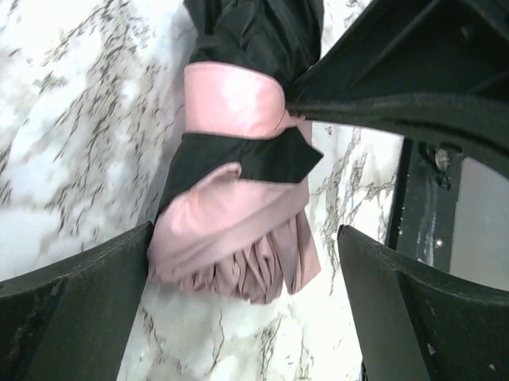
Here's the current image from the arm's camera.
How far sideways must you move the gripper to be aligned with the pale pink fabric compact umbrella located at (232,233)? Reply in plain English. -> To line the gripper up with the pale pink fabric compact umbrella located at (232,233), it needs to move 0.3cm to the left.
